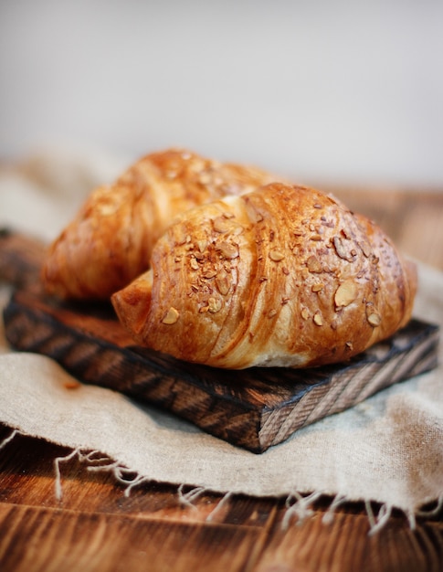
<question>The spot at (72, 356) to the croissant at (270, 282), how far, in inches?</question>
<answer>About 5.3 in, straight-line.</answer>
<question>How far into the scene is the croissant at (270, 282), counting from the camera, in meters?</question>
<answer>About 0.433 m.</answer>
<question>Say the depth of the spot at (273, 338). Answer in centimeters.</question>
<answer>Approximately 43.3 cm.</answer>
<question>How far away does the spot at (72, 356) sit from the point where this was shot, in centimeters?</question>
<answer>52.1 cm.</answer>
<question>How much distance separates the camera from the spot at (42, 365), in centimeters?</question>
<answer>51.8 cm.</answer>
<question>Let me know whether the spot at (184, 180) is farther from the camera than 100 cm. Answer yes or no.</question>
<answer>no</answer>
